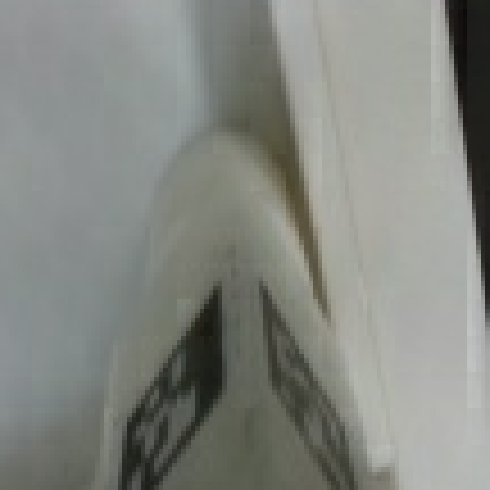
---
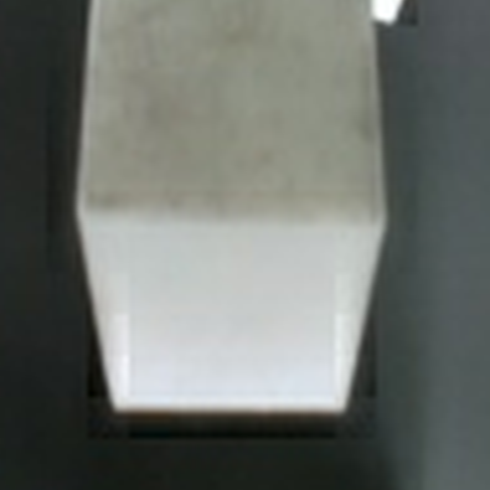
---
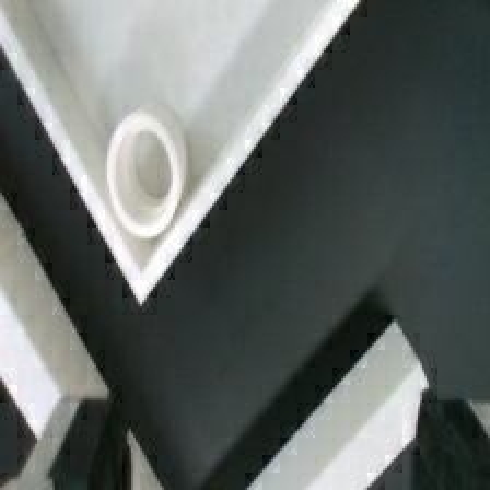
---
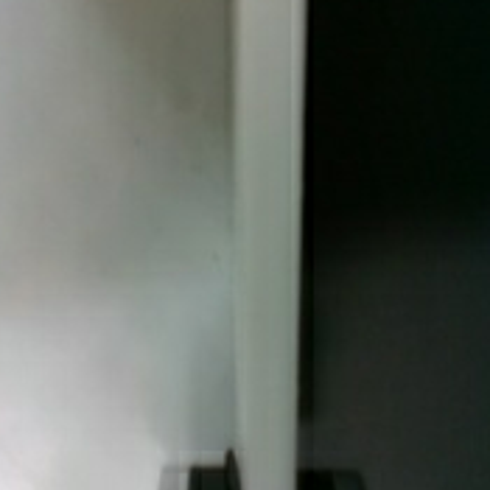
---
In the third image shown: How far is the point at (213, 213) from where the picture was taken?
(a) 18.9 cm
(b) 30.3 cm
a
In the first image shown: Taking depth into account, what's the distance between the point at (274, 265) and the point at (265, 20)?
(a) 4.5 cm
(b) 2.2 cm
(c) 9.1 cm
a
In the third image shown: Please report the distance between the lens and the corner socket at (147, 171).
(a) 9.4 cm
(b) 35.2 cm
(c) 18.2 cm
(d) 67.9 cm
c
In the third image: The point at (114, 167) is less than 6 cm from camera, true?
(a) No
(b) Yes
a
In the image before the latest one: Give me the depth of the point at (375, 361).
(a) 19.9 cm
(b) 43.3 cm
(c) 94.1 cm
a
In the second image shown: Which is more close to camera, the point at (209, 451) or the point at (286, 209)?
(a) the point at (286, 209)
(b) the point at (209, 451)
a
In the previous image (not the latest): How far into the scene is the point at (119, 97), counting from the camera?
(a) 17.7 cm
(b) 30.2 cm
a
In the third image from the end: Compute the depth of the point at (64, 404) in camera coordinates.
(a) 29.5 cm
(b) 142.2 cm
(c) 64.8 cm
a
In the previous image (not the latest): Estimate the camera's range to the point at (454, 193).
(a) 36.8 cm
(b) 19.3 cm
b
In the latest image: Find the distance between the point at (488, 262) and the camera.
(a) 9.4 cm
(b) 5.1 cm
a
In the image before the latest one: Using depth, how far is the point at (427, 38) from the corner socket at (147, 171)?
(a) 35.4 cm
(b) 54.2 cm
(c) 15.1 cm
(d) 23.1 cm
c
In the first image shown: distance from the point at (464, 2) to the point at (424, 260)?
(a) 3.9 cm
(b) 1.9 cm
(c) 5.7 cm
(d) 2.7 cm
a
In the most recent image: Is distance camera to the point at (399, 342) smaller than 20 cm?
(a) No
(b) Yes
b
